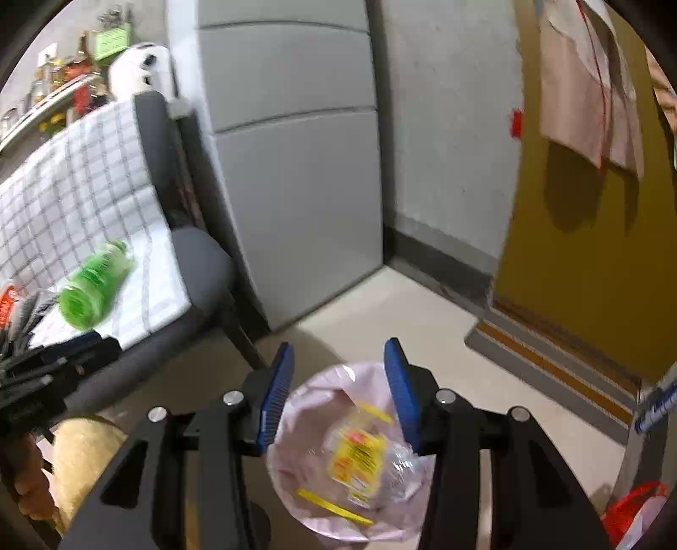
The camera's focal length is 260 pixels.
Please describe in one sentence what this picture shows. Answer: The picture shows a room seen from behind a black gripper with blue-padded fingers, with a lined bin holding discarded packaging on the floor, a dark chair draped with a checked cloth on the left, and a grey cabinet in the background.
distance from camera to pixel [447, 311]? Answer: 0.837 m
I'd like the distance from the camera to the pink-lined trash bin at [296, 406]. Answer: 0.339 m
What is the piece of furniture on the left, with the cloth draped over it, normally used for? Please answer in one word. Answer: Sitting
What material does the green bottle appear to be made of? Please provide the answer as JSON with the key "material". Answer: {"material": "plastic"}
